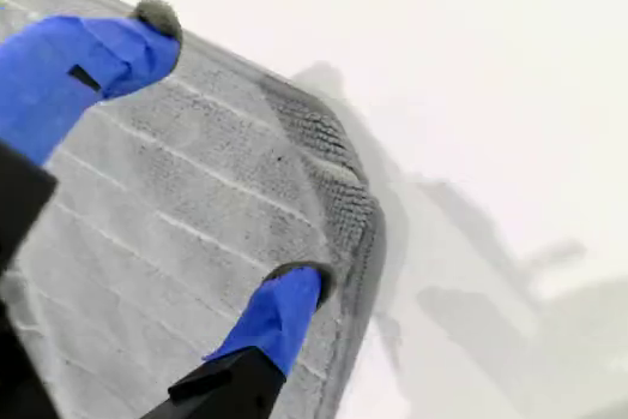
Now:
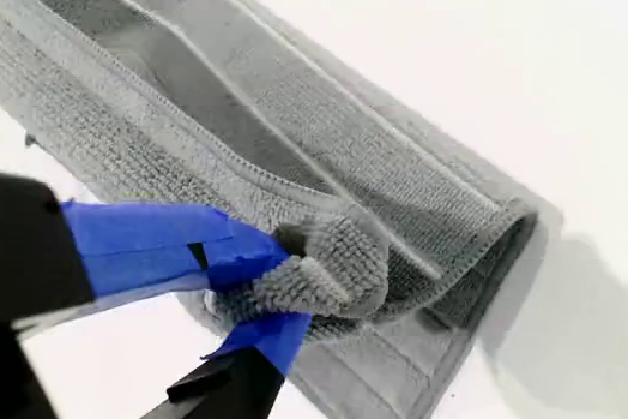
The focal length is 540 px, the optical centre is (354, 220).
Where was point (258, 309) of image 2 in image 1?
moved
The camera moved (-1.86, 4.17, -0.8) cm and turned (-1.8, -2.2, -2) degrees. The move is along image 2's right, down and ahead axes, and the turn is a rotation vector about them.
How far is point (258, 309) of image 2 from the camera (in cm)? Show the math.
Same point in image 1: it moved, so can't triangulate
Depth by eye ≈ 12.2 cm
